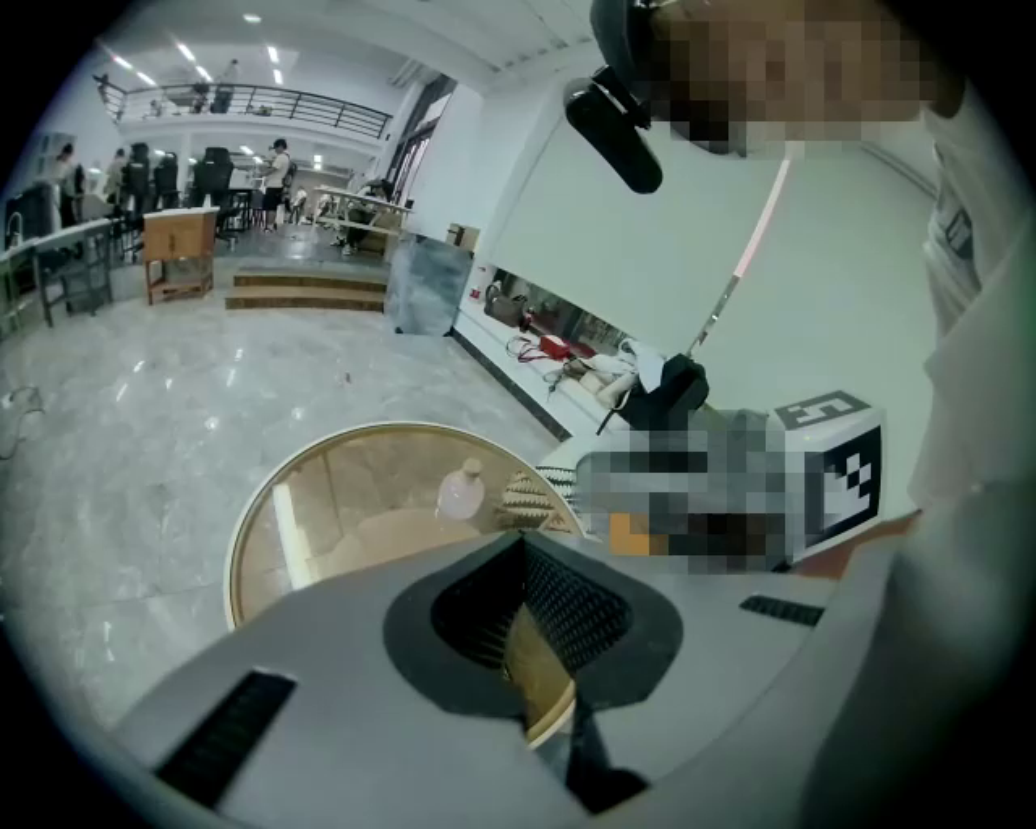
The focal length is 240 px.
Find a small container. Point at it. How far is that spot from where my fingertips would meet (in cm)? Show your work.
Where the fingertips would meet: at (536, 525), depth ~ 11.0 cm
Small container: at (463, 486), depth ~ 37.9 cm
Forward = object depth - fingertip depth = 37.9 - 11.0 = 26.9 cm
Right of the fingertips ~ -9.7 cm
Down from the fingertips ~ 6.6 cm
Distance = sqrt(forward**2 + right**2 + down**2) = sqrt(26.9**2 + (-9.7)**2 + 6.6**2) = 29.3 cm
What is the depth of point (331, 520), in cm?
41.0
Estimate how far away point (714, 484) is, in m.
0.12
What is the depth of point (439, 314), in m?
1.99
